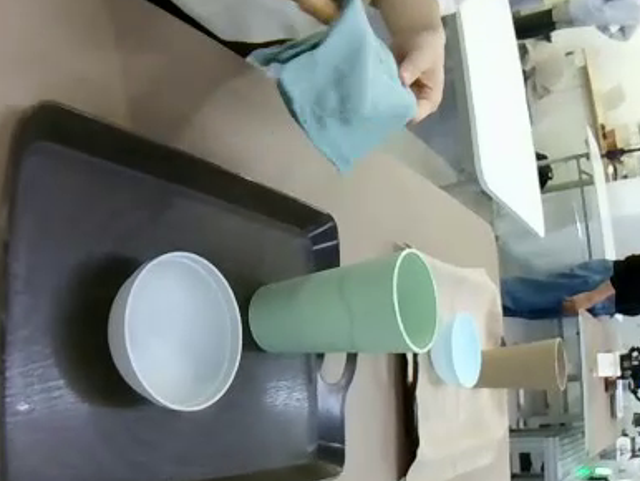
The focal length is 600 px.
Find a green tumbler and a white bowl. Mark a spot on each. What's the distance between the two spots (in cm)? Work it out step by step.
Green tumbler: at (373, 306), depth ≈ 49.6 cm
White bowl: at (174, 330), depth ≈ 47.7 cm
Gap across the image ≈ 16.4 cm
Depth gap = 49.6 - 47.7 = 1.9 cm
Straight-line distance = √(gap across the image² + depth gap²) = √(16.4² + 1.9²) = 16.5 cm
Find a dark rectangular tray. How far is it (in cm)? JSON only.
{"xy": [100, 198], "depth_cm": 45.7}
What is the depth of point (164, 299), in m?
0.474
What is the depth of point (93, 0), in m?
0.455
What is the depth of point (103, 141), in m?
0.441
